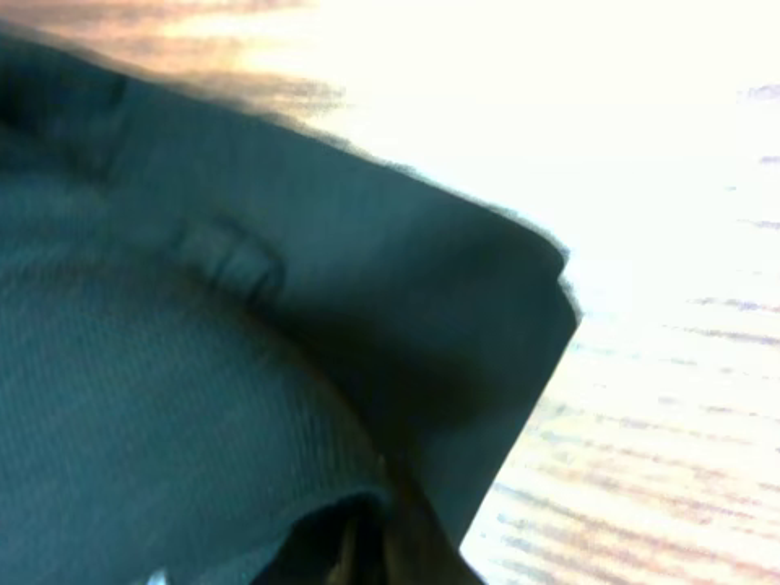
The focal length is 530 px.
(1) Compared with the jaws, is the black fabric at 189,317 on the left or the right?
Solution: Left.
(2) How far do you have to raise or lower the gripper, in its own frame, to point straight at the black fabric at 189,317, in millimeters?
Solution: 3 millimetres up.
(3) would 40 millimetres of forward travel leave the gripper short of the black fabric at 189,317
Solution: Yes.
